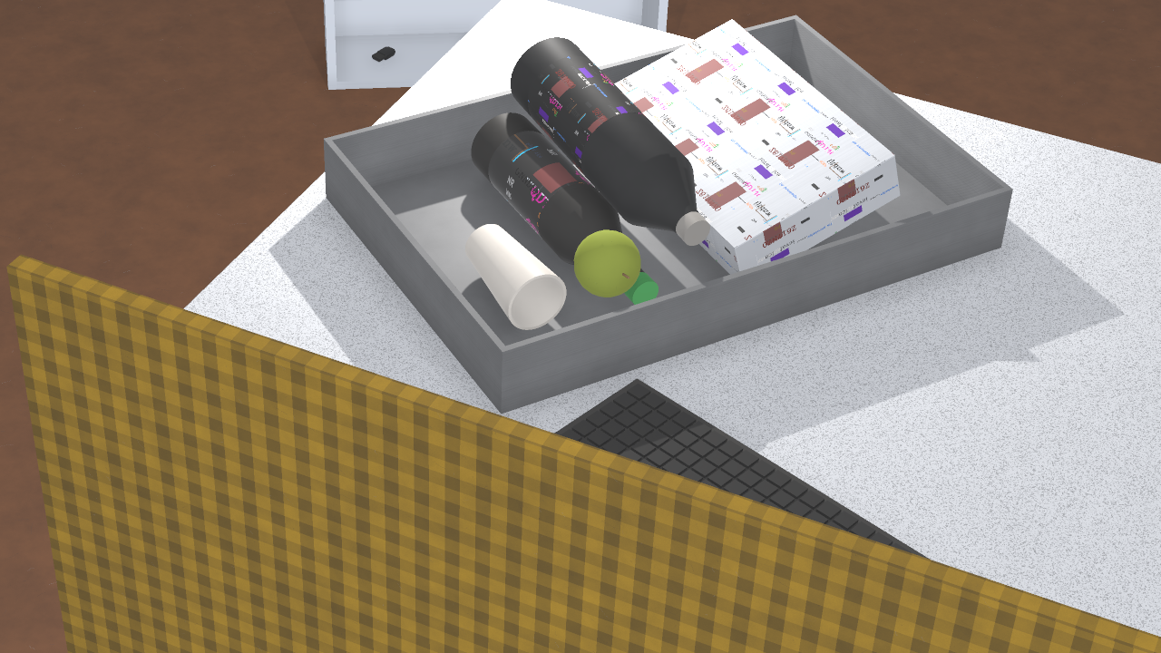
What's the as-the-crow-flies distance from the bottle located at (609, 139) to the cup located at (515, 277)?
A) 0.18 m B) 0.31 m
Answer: A)
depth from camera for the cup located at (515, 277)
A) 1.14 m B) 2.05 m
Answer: B)
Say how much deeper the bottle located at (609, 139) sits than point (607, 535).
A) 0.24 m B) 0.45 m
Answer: B)
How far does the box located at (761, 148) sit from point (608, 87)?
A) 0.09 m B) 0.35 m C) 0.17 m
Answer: C)
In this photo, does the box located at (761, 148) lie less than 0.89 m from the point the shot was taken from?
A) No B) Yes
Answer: A)
